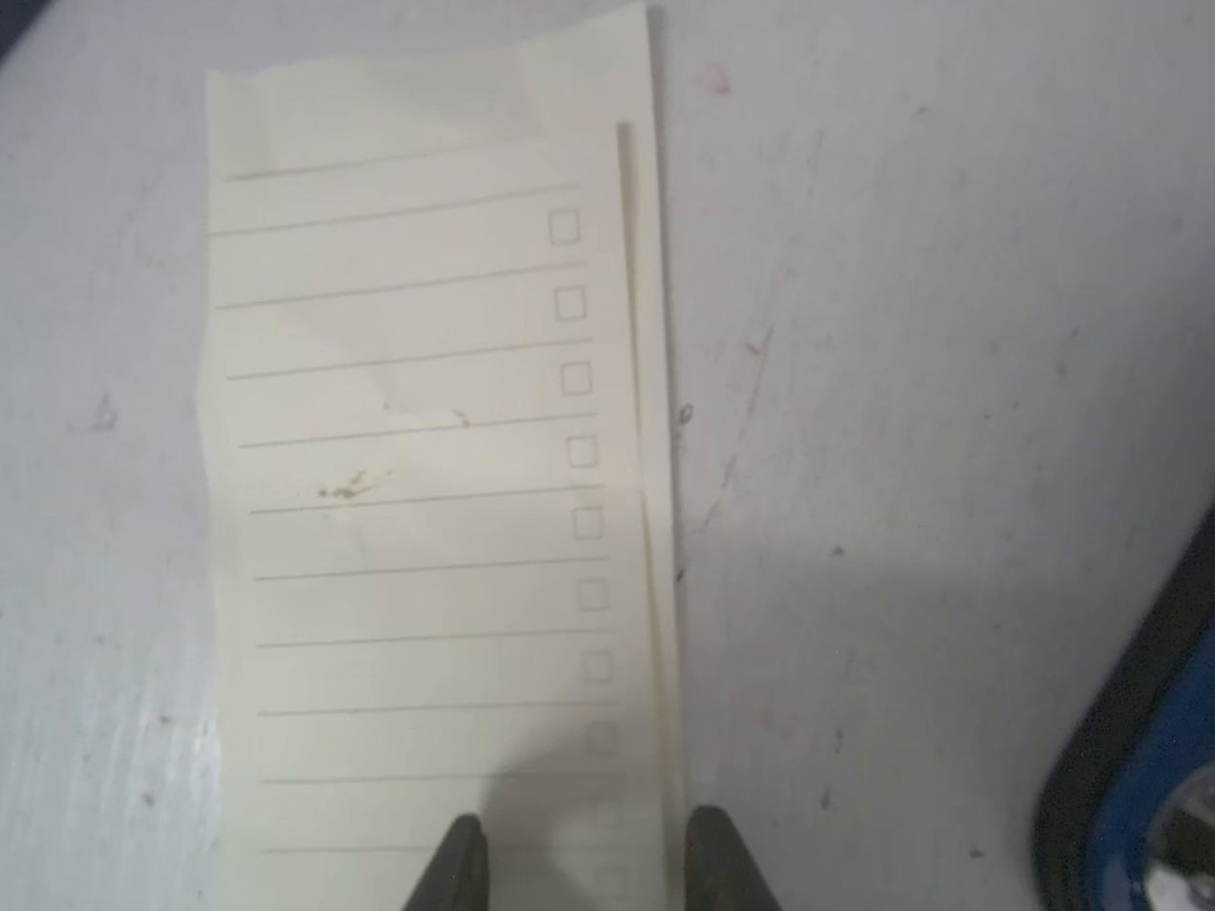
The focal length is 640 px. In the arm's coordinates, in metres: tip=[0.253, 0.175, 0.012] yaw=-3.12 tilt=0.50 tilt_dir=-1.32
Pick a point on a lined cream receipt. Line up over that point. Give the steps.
Lined cream receipt: pixel (436, 625)
Going straight down, the gripper lands at: (573, 838)
Offset right in the image ≈ -0.021 m
Offset up in the image ≈ 0.028 m
Image right, in the arm's axes = (cos(yaw), sin(yaw)) = (cos(-3.12), sin(-3.12)) = (-1.000, -0.022)
Image up, in the arm's axes = (-sin(yaw), cos(yaw)) = (0.022, -1.000)
Move = offset right × image right + offset up × image up = -0.021 × (-1.000, -0.022) + 0.028 × (0.022, -1.000) = (0.022, -0.028) m
Goal = tip + move = (0.253, 0.175) + (0.022, -0.028) = (0.275, 0.147) m
Length of the move = √(0.022² + (-0.028)²) = 0.036 m
Already lined up (within 0.02 m)? 0.036 ≥ 0.02, so no
